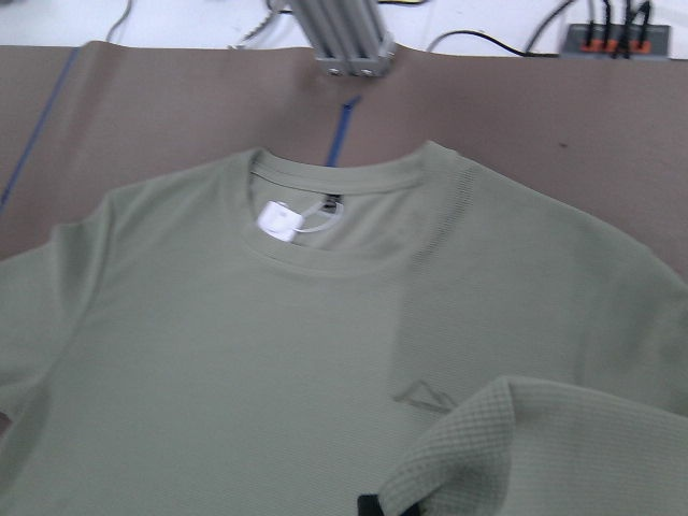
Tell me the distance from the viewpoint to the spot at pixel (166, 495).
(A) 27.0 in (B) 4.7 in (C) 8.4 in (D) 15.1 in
(D) 15.1 in

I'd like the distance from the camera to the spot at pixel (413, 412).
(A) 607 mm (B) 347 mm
(B) 347 mm

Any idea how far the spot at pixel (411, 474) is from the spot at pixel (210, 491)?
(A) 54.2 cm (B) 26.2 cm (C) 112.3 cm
(B) 26.2 cm

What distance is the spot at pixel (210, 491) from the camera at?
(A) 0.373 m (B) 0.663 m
(A) 0.373 m

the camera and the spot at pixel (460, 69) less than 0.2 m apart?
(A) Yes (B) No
(B) No

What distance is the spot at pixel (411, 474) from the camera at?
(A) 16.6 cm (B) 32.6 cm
(A) 16.6 cm

